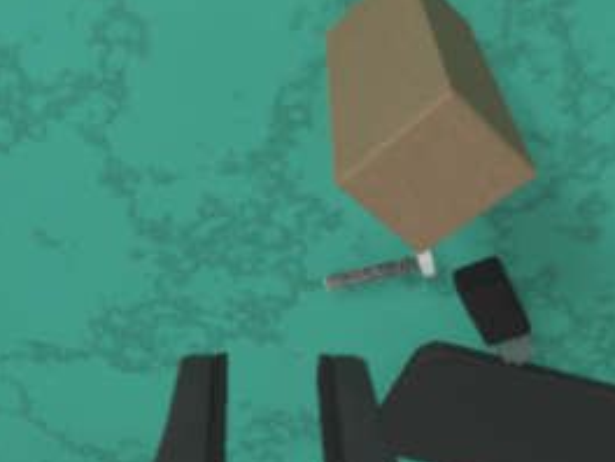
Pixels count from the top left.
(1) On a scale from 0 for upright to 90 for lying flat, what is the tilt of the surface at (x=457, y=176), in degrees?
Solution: 90 degrees
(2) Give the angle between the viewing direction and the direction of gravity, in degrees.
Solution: 38 degrees
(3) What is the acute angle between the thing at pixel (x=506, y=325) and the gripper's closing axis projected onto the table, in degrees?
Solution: 59 degrees
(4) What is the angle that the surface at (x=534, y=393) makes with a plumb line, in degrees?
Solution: 89 degrees
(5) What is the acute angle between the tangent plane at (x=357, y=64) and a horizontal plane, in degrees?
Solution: 90 degrees
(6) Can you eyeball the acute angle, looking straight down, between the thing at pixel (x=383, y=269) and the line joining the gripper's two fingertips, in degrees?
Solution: 21 degrees
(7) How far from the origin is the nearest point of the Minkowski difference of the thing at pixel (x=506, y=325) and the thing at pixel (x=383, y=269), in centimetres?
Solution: 0.8 cm
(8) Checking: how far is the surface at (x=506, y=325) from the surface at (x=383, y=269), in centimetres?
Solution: 4.9 cm
